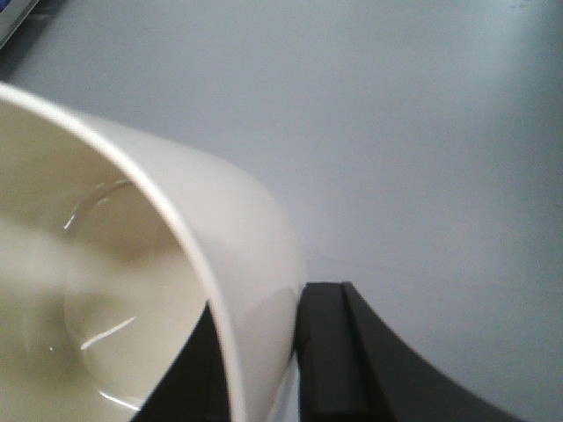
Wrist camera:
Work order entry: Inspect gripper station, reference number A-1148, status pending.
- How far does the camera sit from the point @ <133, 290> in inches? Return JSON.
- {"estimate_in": 6.4}
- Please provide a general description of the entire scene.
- A cream-coloured, hollow vessel is seen at close range, with its open side facing the left of the picture. A black gripper part extends from the bottom edge and meets the vessel's rim. The background is a plain, smooth, grey-blue surface with soft reflections.
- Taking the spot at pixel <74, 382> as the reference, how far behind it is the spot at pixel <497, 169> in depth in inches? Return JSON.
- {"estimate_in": 46.2}
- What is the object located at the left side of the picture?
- It is a cream-coloured, rounded vessel resembling a cup or bowl.
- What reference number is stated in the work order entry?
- A-1148
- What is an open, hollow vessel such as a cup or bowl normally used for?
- It is normally used for holding food or drink.
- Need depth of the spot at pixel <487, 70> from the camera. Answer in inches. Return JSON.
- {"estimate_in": 61.4}
